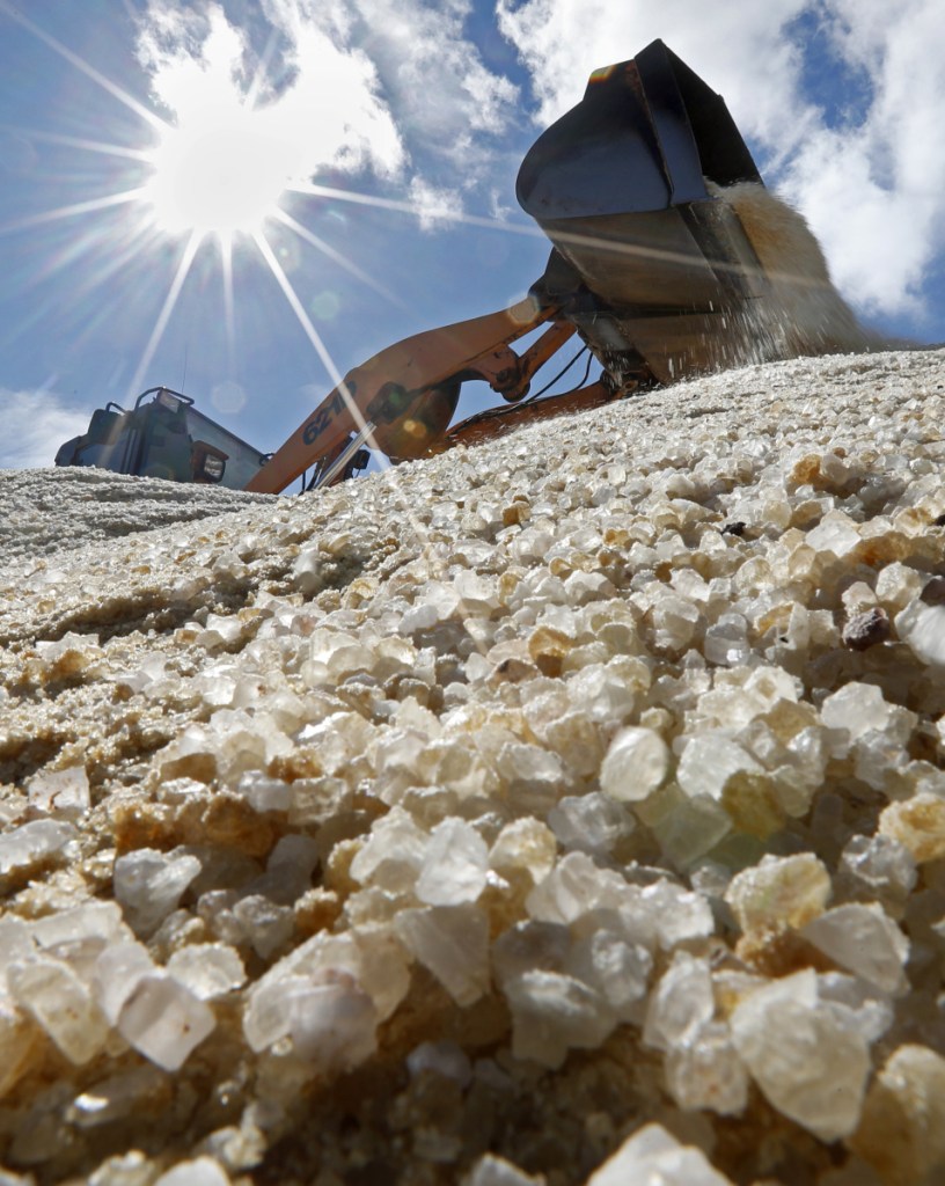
Depth to the front-end loader at pixel (x=601, y=284), please. Answer in cm.

Around 472cm.

What is the distance between the camera and the spot at pixel (x=499, y=354) in cm?

524cm or so.

Is the loader bucket at pixel (x=644, y=211) farther from the camera than the spot at pixel (x=478, y=370)?

No

How far is the spot at pixel (x=786, y=290) from me, looking through this camera in cm?

Estimated at 450cm.

